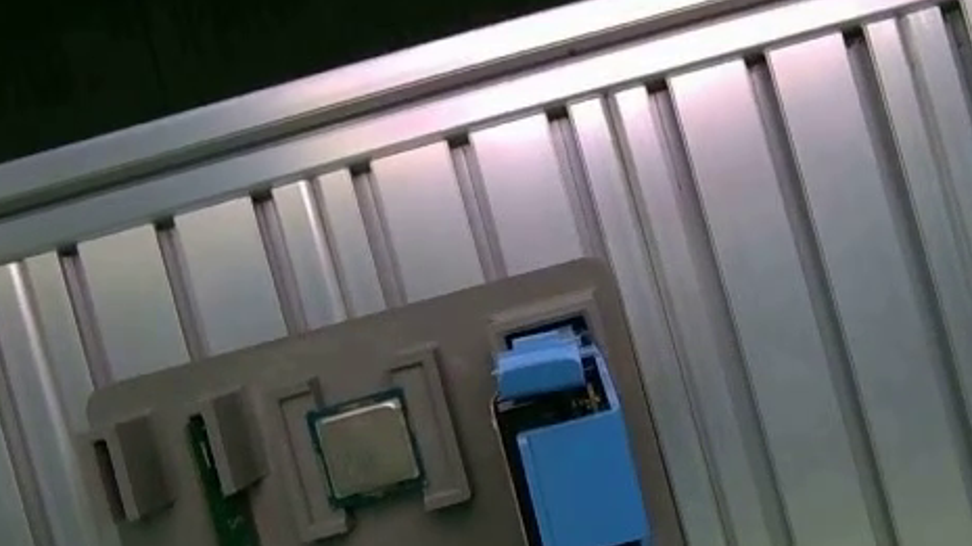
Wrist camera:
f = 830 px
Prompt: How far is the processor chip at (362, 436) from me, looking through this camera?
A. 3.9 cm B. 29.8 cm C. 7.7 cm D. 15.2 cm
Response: B

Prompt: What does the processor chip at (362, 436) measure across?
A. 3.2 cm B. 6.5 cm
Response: A

